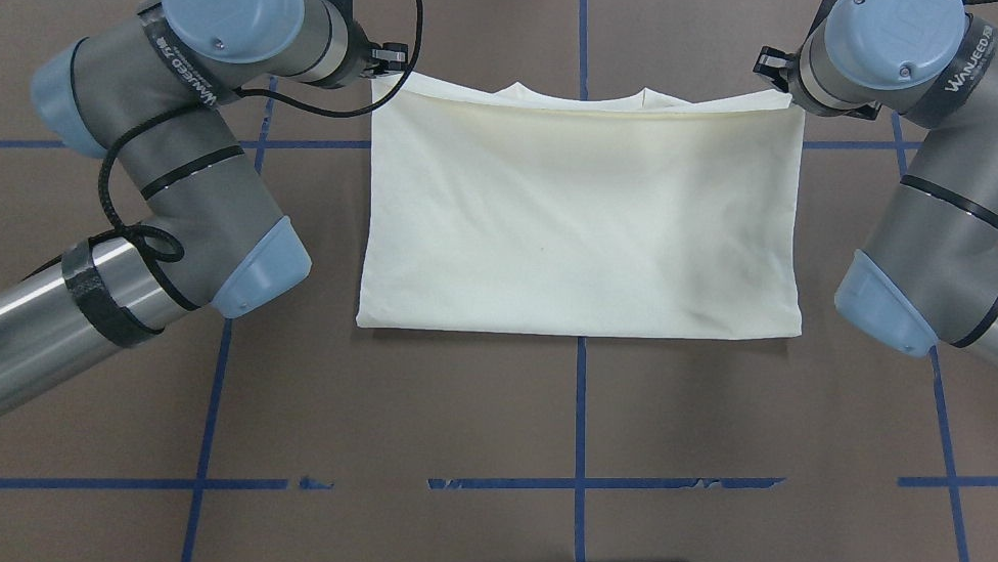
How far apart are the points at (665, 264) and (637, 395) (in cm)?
15.1
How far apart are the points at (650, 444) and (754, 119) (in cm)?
38.0
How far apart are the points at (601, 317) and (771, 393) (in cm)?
20.5
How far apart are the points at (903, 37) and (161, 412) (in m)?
0.808
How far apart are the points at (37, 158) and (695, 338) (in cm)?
83.6
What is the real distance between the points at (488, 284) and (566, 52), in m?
0.334
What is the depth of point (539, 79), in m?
0.933
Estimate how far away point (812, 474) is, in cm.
76.3
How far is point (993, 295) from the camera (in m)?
0.470
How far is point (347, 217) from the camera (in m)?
0.861
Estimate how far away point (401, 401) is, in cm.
78.8
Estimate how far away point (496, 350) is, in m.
0.806
